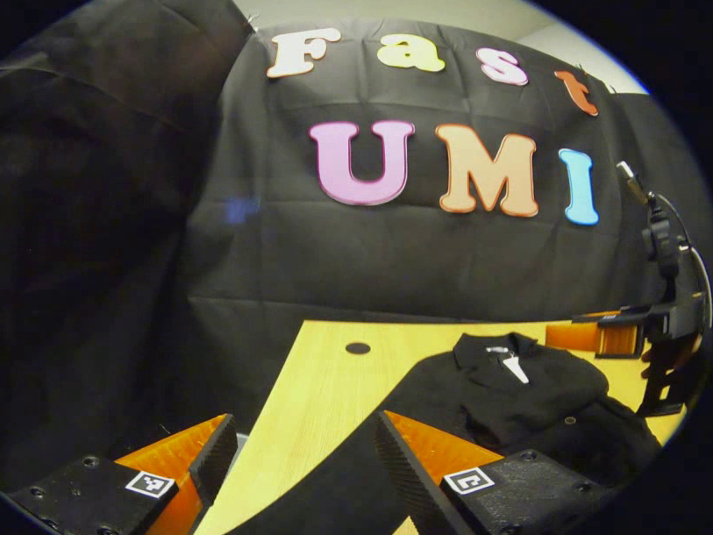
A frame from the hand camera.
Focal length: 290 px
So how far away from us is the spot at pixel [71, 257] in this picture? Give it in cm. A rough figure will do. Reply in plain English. It's about 26 cm away.
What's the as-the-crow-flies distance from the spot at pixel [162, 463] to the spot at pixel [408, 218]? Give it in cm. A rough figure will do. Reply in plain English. Somewhere around 79 cm.
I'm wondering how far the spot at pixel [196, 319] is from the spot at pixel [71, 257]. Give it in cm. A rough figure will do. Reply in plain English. Just about 58 cm.
